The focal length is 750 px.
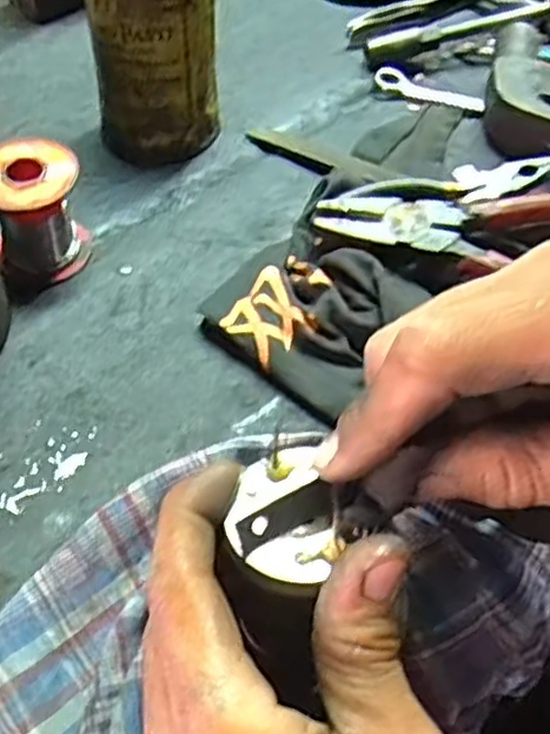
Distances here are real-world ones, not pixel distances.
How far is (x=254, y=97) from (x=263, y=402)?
27.2 cm

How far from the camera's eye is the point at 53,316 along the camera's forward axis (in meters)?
0.388

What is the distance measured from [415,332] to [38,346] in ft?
0.775

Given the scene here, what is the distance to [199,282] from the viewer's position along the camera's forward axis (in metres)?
0.411

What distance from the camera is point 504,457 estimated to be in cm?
21.3

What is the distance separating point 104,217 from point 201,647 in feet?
1.016

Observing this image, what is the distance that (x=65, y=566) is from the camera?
0.279 meters

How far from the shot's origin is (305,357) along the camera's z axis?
0.369 metres

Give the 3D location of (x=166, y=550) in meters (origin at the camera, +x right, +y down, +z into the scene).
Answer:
(-0.031, 0.053, 0.206)

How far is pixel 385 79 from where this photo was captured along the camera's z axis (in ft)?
1.802

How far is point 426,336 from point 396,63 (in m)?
0.411

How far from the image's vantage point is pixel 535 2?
592mm

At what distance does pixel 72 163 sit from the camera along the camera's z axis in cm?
38.3

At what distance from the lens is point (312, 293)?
38.2 cm

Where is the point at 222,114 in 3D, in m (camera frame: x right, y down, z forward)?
(-0.038, -0.162, 0.516)

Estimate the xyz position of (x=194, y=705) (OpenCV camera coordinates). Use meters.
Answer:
(-0.021, 0.087, 0.181)

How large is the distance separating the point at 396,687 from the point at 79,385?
0.733 feet
